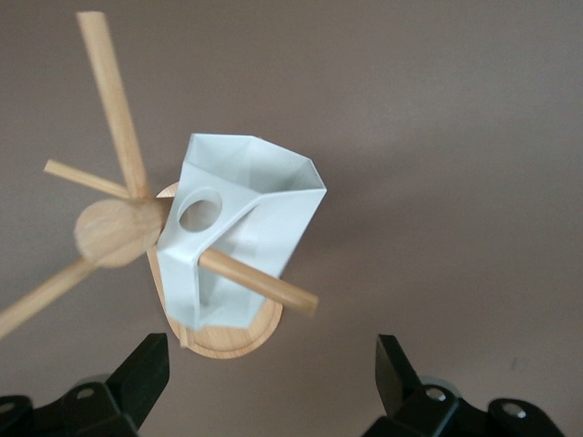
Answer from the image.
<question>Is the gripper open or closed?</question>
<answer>It is open.</answer>
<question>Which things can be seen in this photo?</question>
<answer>A wooden stand with several pegs, a white angular cup-like object with a round hole, and two black gripper fingers over a plain brownish-grey surface.</answer>
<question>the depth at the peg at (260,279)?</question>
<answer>15 cm</answer>
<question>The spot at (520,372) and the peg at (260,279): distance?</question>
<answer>53 cm</answer>
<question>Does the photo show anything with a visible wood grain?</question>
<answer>Yes.</answer>
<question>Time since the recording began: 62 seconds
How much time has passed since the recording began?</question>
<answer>62 seconds have passed since the recording began.</answer>
